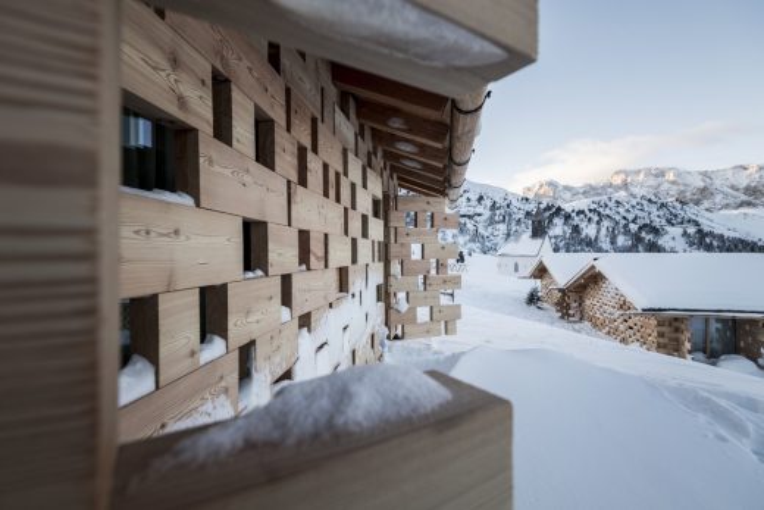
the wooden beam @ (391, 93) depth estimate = 3029 mm
